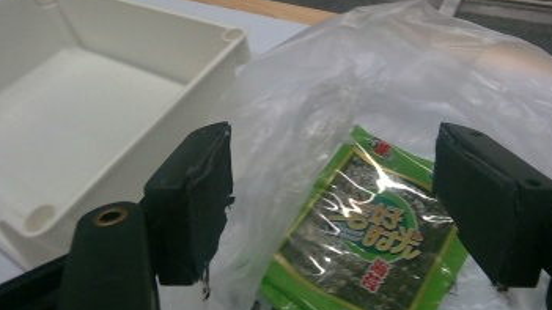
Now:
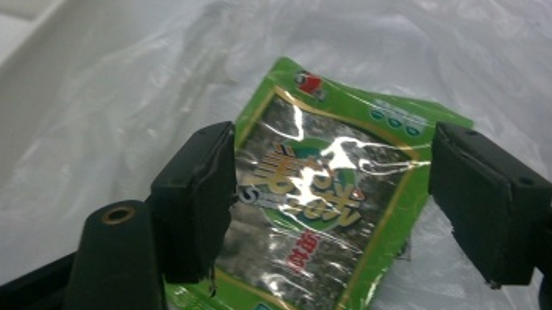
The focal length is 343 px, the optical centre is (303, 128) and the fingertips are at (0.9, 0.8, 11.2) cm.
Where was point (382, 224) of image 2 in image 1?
[438, 260]
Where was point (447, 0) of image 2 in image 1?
[490, 100]
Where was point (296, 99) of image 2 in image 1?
[370, 159]
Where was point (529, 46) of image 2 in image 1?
[551, 140]
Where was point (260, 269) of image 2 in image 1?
[342, 285]
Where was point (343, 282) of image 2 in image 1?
[408, 301]
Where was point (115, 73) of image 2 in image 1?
[238, 123]
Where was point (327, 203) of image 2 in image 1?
[394, 240]
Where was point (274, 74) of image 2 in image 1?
[353, 138]
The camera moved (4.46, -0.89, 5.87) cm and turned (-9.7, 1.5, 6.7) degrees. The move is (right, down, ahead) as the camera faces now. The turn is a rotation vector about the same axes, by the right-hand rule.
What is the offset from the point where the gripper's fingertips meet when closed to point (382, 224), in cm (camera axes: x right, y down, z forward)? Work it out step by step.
Match in image 1: (438, 260)
Lens distortion: small
Corrected for the turn = (438, 260) rotated by (9.7, -1.5, -6.7) degrees = (432, 181)
Disparity in x = 432 − 382 = 50 px
Pixels from centre = 432 − 303 = 129 px
Depth = (focal length × move right − pixels from centre × move ahead) ÷ disparity = (343 × 4.46 − 129 × 5.87) ÷ 50 = (1529.78 − 757.23) ÷ 50 = 772.55 ÷ 50 = 15.5 cm
Right of the camera = (x − centre x) × depth ÷ focal length = (382 − 303) × 15.5 ÷ 343 = 3.6 cm
Down from the camera = (y − centre y) × depth ÷ focal length = (224 − 128) × 15.5 ÷ 343 = 4.3 cm
From the fingertips = (right, down, depth) − fingertips = (3.6, 4.3, 15.5) − (0.9, 0.8, 11.2) = (2.7, 3.5, 4.3) cm
Between the fingers? no
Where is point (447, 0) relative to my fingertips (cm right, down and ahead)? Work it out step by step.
Match in image 1: (490, 100)
Lens distortion: small
Corrected for the turn = (490, 100) rotated by (9.7, -1.5, -6.7) degrees = (477, 19)
Disparity in x = 477 − 447 = 30 px
Pixels from centre = 477 − 303 = 174 px
Depth = (focal length × move right − pixels from centre × move ahead) ÷ disparity = (343 × 4.46 − 174 × 5.87) ÷ 30 = (1529.78 − 1021.38) ÷ 30 = 508.4 ÷ 30 = 16.9 cm
Right of the camera = (x − centre x) × depth ÷ focal length = (447 − 303) × 16.9 ÷ 343 = 7.1 cm
Down from the camera = (y − centre y) × depth ÷ focal length = (0 − 128) × 16.9 ÷ 343 = -6.3 cm
From the fingertips = (right, down, depth) − fingertips = (7.1, -6.3, 16.9) − (0.9, 0.8, 11.2) = (6.2, -7.1, 5.7) cm
Between the fingers? no
